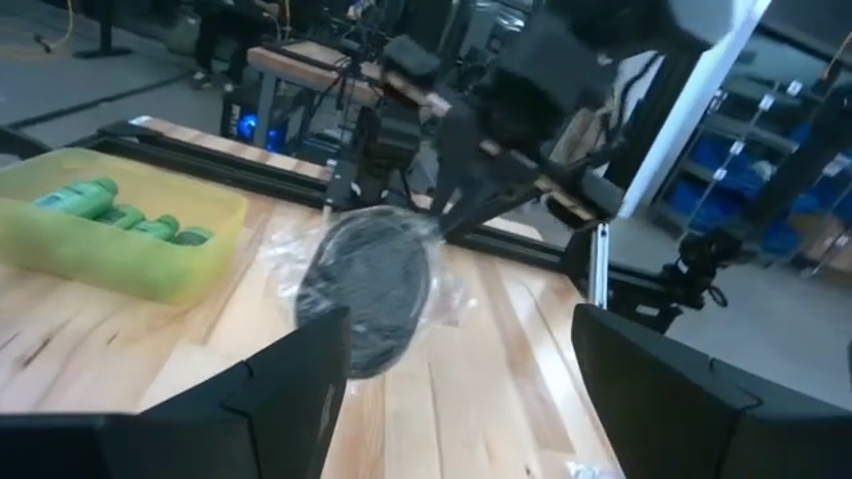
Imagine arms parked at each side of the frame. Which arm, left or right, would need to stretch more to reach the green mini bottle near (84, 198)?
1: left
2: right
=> 2: right
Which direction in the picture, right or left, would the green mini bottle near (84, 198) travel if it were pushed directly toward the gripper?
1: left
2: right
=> 2: right
